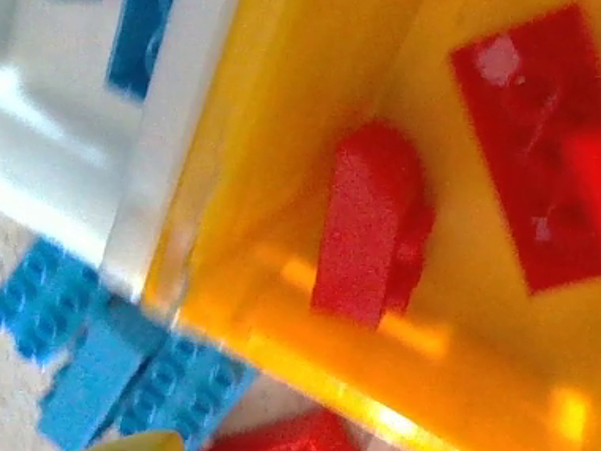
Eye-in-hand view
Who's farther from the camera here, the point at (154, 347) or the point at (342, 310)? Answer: point at (154, 347)
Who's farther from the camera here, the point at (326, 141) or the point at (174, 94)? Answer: point at (326, 141)
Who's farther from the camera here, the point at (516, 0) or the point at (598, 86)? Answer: point at (516, 0)
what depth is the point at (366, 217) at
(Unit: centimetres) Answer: 14.9
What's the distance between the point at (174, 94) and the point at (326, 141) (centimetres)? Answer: 5.0
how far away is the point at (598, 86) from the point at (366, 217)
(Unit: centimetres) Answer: 6.0
